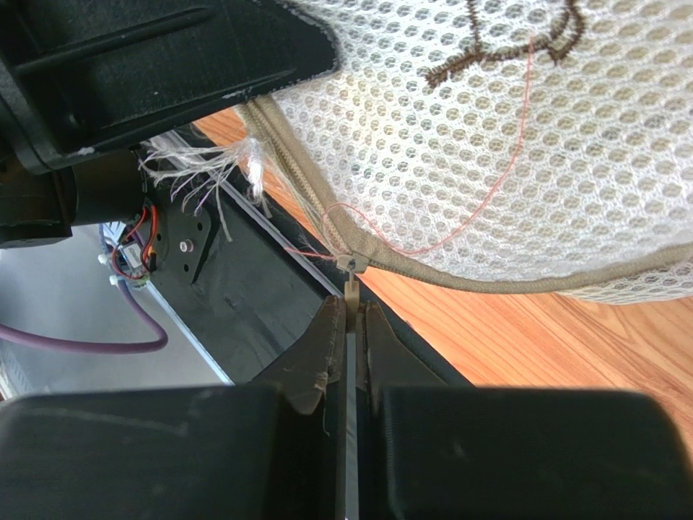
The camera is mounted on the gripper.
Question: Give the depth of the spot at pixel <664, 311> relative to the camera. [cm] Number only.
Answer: 18.5

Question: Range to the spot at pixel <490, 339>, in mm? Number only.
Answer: 233

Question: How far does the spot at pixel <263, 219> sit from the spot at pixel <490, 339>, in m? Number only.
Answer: 0.171

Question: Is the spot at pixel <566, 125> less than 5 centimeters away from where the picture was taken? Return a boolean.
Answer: false

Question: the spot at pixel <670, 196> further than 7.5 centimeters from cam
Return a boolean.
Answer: true

